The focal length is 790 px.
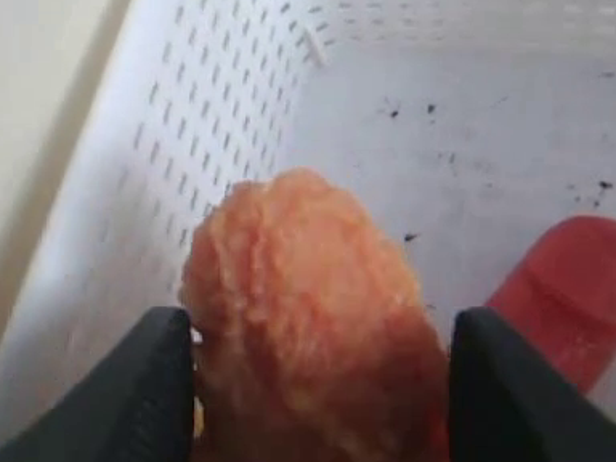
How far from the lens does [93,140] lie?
143 millimetres

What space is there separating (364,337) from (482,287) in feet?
0.326

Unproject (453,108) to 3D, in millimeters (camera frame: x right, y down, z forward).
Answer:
(41, -35, 222)

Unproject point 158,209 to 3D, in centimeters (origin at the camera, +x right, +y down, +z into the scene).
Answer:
(-3.1, -0.5, 16.6)

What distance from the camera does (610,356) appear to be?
0.177 meters

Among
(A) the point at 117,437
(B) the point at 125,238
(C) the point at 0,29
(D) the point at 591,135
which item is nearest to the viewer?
(A) the point at 117,437

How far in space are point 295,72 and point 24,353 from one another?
12.3 centimetres

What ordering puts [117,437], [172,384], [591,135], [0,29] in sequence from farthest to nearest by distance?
[591,135] > [0,29] > [172,384] > [117,437]

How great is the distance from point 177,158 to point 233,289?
6.4cm

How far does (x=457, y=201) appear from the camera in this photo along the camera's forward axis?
21.2 cm

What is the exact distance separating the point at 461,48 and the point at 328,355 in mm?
146

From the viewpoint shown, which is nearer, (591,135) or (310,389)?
(310,389)

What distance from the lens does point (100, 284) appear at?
14.9 centimetres

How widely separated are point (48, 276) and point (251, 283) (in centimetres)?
4.3

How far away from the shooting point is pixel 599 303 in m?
0.173

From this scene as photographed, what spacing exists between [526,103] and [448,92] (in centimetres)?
2.2

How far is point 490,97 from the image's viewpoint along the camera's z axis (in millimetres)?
220

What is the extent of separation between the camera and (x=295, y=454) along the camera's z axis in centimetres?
8.1

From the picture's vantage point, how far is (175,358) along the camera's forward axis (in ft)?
0.367

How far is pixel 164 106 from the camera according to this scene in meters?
0.162

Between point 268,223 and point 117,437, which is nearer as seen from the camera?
point 117,437

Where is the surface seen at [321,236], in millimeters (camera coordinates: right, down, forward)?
(2, 1, 116)

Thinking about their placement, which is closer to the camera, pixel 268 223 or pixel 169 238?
pixel 268 223
